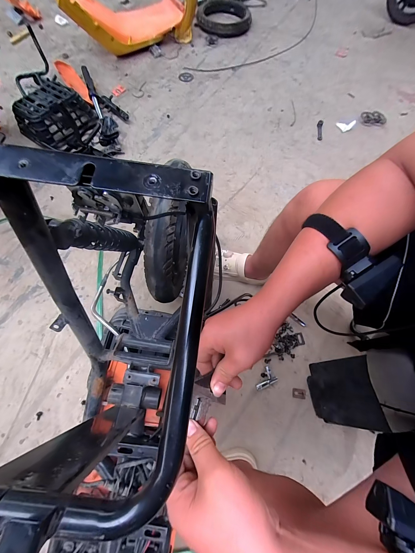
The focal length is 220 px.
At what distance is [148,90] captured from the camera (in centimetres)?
117.1

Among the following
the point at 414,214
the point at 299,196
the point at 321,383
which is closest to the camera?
the point at 414,214

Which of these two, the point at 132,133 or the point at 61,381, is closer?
the point at 61,381

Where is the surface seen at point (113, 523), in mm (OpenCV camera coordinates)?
(-59, 154, 135)

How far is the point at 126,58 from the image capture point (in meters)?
1.224

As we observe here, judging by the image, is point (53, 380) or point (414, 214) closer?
point (414, 214)

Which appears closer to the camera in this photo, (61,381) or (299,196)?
(299,196)

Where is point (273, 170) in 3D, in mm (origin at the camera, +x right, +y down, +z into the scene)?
(311, -499, 1018)

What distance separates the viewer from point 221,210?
36.96 inches

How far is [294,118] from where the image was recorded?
1.130 meters

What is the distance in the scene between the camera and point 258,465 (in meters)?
0.636

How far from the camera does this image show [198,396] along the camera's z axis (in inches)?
10.06

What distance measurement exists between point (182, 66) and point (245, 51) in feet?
1.352

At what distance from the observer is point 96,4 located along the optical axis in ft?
3.824

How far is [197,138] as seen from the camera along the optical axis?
108.7 centimetres

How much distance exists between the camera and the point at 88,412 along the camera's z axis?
17.51 inches

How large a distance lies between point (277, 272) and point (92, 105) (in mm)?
1388

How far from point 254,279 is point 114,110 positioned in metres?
1.077

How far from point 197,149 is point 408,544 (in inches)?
49.16

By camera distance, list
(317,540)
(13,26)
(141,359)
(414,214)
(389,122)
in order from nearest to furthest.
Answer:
(317,540) → (414,214) → (141,359) → (389,122) → (13,26)

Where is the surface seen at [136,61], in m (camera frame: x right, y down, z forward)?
(-0.402, -1.220, 1.229)

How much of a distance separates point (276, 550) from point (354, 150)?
1.438 metres

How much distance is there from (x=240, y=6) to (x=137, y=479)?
7.745 ft
